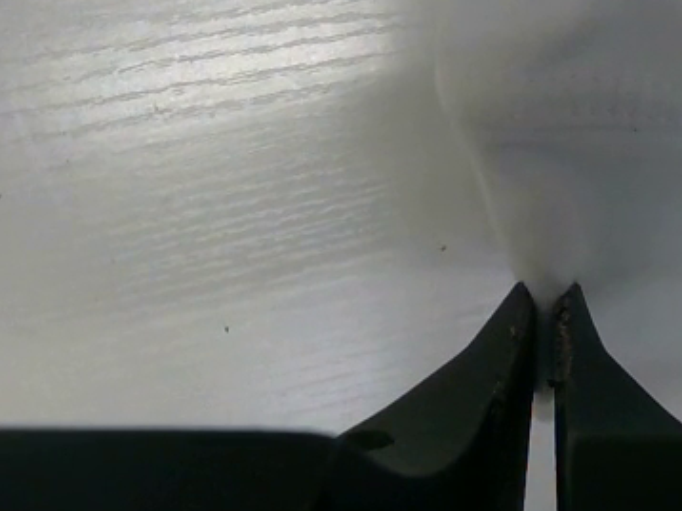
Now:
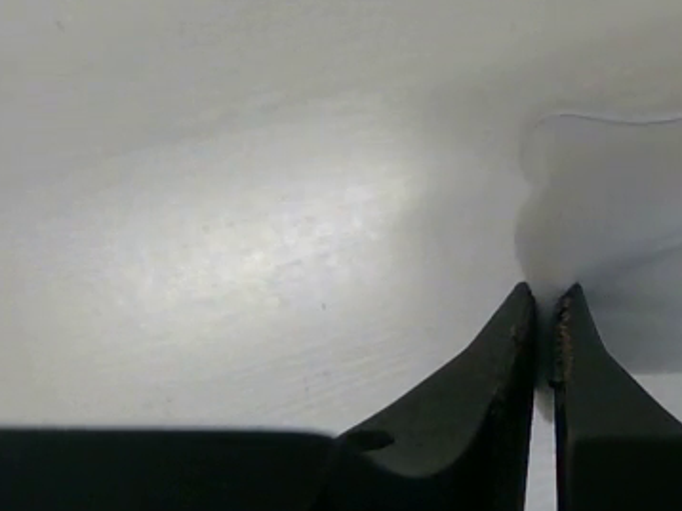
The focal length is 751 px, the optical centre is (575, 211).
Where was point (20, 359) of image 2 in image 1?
out of view
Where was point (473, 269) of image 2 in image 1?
[474, 291]
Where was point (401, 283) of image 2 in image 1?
[354, 309]
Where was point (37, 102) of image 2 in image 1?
out of view
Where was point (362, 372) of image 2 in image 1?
hidden
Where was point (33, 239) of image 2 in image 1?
out of view
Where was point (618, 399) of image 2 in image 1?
on the gripper
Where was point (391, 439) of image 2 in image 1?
on the gripper
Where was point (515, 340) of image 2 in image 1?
on the gripper
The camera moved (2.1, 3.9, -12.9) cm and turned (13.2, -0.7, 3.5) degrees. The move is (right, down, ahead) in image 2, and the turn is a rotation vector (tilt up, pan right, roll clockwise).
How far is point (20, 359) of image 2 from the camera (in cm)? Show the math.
Match in image 1: out of view, so can't triangulate
Depth by eye ~ 28.0 cm
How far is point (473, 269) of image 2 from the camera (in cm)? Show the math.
Match in image 1: (474, 291)
Lens distortion: small
With the camera's turn undone = (474, 291) rotated by (-13.2, 0.7, -3.5) degrees = (489, 480)
Disparity in y = 480 - 269 = 211 px
Pixels from centre = 480 - 211 = 269 px
Depth = (focal length * move down - pixels from centre * move ahead) / disparity = (751 * 3.9 - 269 * (-12.9)) / 211 = (2928.9 - (-3470.1)) / 211 = 6399 / 211 = 30.3 cm
